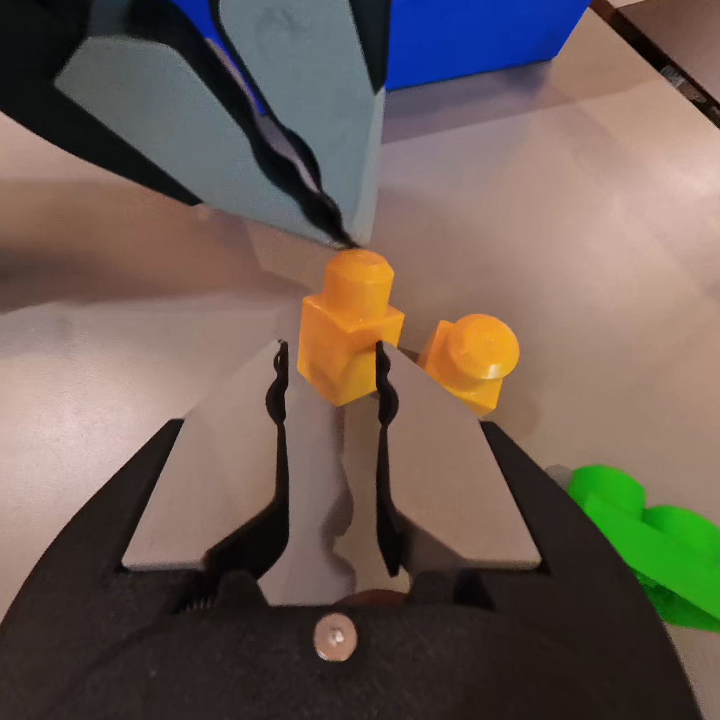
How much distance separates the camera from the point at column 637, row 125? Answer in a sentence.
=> The point at column 637, row 125 lies at roughly 0.287 metres from the camera.
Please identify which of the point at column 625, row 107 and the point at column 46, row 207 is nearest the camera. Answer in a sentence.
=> Checking the point at column 625, row 107 against the point at column 46, row 207, the one with less depth is the point at column 46, row 207.
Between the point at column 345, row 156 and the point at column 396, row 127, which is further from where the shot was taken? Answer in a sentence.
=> Between the point at column 396, row 127 and the point at column 345, row 156, the more distant from the lens is the point at column 396, row 127.
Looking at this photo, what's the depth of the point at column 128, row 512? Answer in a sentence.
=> The point at column 128, row 512 sits 0.066 metres from the camera.
